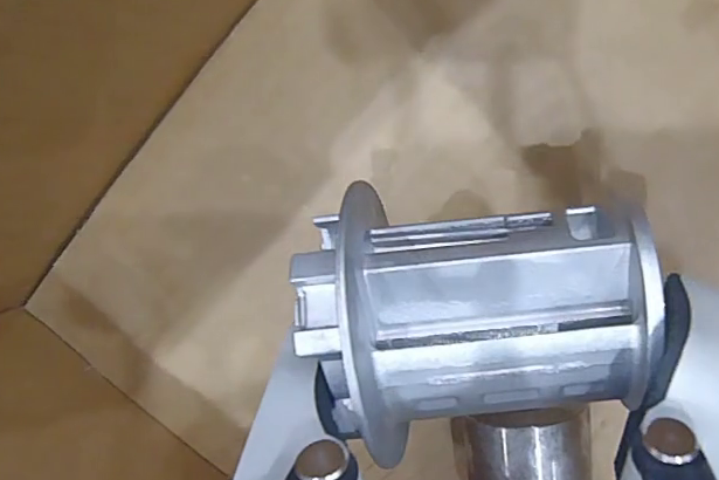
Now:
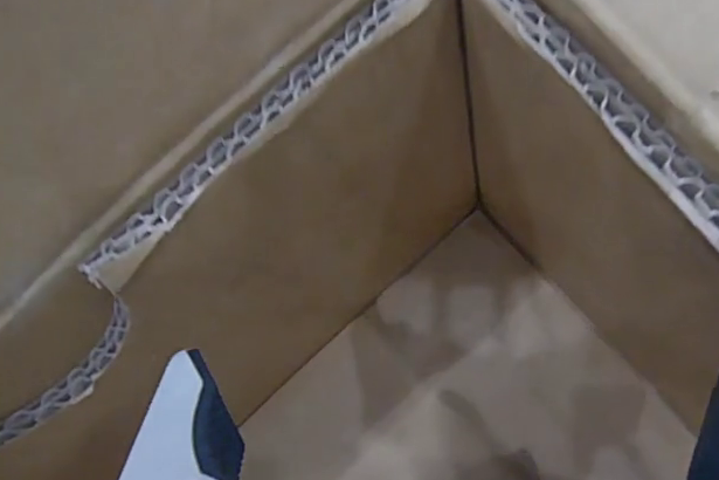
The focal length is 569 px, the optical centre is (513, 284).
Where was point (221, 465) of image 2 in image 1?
on the gripper
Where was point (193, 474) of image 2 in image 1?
moved
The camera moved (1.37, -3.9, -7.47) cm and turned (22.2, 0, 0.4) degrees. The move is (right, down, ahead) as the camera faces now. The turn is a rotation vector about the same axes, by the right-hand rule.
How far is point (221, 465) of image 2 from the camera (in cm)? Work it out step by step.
Match in image 1: it moves with the camera, so can't triangulate
Depth ~ 9.3 cm
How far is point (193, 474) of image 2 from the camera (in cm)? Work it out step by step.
Match in image 1: it moved, so can't triangulate
Depth ~ 8.7 cm
